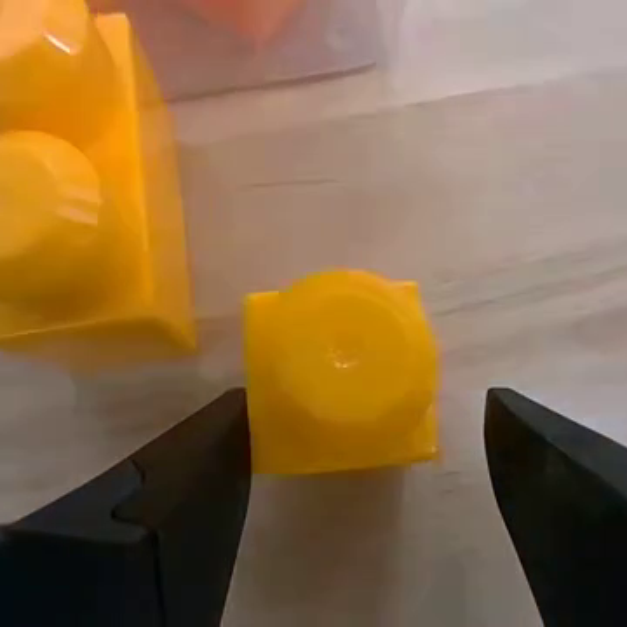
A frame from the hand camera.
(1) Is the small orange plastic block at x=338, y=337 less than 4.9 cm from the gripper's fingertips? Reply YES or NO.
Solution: YES
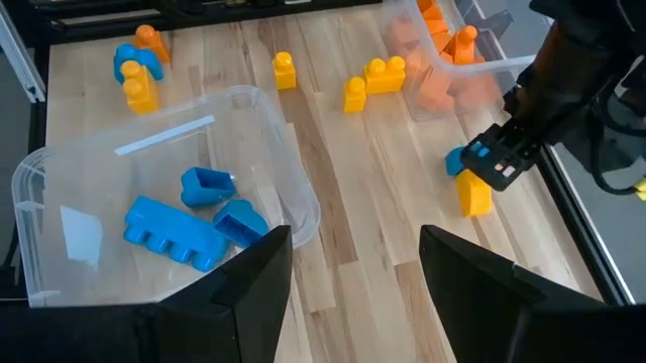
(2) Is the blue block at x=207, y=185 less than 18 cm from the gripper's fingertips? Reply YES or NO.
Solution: NO
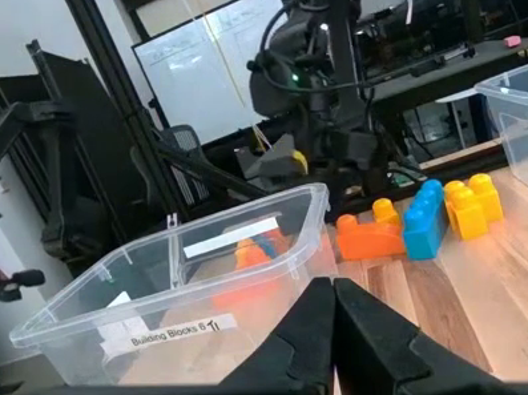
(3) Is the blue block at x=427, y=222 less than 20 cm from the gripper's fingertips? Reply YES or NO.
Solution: NO
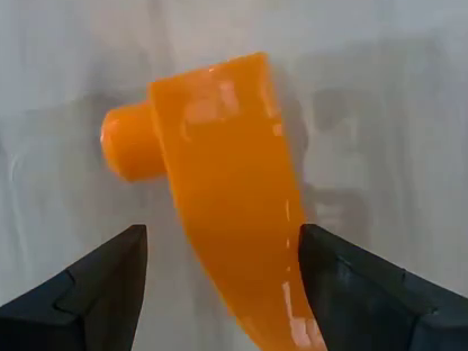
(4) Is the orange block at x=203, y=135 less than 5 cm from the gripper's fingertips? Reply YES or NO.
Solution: YES
